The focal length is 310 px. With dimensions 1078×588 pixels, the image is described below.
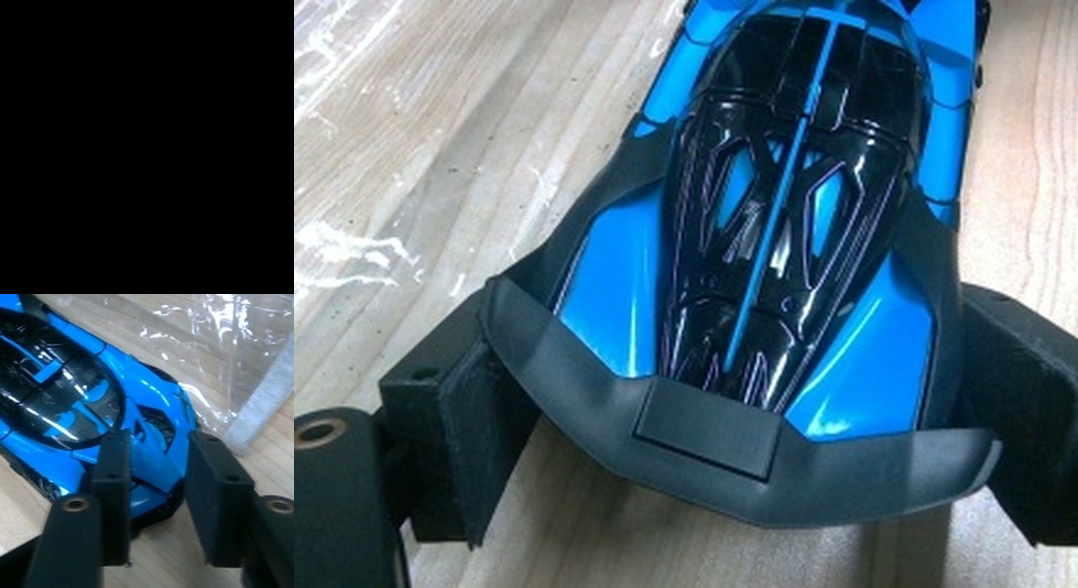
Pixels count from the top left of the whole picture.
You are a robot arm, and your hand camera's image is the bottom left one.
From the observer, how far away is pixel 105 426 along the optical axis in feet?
0.334

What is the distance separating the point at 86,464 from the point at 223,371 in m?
0.095

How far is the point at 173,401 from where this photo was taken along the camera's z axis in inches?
4.30

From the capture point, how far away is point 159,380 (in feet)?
0.372

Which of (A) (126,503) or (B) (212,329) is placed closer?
(A) (126,503)

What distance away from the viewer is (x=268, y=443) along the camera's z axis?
0.453 ft

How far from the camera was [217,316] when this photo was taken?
17.8 centimetres

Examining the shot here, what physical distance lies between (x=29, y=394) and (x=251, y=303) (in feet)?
0.456

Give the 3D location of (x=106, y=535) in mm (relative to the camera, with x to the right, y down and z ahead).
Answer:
(-10, 23, 73)

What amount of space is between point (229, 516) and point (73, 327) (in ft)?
0.341

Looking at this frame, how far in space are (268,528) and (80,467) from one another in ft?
0.180

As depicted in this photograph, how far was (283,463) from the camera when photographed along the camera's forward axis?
13.3 centimetres

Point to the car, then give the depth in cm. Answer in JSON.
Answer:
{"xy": [42, 393], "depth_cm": 11.8}

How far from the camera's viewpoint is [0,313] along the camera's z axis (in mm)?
133

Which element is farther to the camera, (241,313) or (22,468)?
(241,313)

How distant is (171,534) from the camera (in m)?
0.118

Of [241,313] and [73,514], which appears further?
[241,313]

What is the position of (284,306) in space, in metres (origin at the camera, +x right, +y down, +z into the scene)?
(0.078, -0.077, 0.182)
